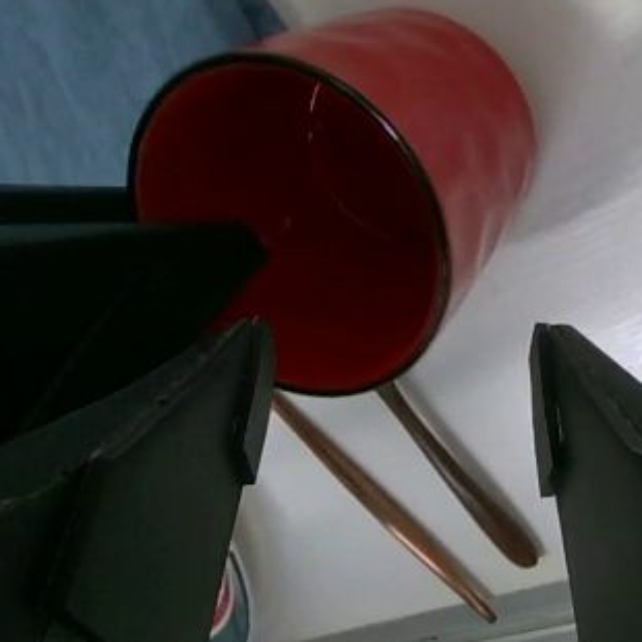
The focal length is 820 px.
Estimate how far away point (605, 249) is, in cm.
25.4
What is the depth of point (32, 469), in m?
0.081
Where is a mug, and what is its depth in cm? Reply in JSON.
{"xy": [377, 106], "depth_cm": 16.9}
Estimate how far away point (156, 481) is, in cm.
9.6
